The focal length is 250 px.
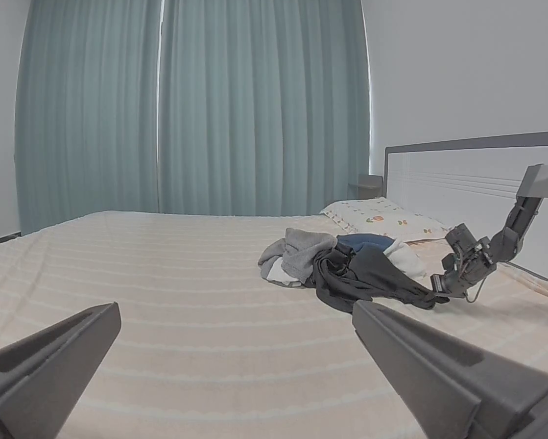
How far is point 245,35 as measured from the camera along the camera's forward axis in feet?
5.412

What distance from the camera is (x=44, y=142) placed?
168.1cm

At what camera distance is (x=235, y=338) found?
0.496 m

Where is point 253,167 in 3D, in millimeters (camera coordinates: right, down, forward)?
(-153, -397, 1894)

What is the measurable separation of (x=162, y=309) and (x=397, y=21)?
6.315 feet

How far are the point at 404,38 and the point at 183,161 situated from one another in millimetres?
1758

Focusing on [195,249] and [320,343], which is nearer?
[320,343]

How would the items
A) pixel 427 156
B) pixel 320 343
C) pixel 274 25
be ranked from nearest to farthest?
pixel 320 343 → pixel 427 156 → pixel 274 25

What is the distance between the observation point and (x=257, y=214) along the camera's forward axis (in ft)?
6.479

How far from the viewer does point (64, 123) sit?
166.7 centimetres

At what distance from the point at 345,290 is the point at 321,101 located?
1613 mm

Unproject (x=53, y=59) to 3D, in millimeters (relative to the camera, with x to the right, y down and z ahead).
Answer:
(-2028, -1445, 1503)

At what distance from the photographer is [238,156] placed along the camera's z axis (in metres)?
1.867

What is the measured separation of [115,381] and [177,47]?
7.007 feet

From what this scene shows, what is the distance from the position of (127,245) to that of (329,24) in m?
2.127

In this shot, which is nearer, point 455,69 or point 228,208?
point 455,69

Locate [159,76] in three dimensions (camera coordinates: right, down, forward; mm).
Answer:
(-885, -1115, 1660)

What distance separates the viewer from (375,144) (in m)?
1.837

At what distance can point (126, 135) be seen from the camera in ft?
5.735

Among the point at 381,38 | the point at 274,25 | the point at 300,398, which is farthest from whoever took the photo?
the point at 274,25

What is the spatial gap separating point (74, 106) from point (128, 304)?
210.7cm

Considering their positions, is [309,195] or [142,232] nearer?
[142,232]

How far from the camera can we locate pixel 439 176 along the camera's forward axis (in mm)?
1108
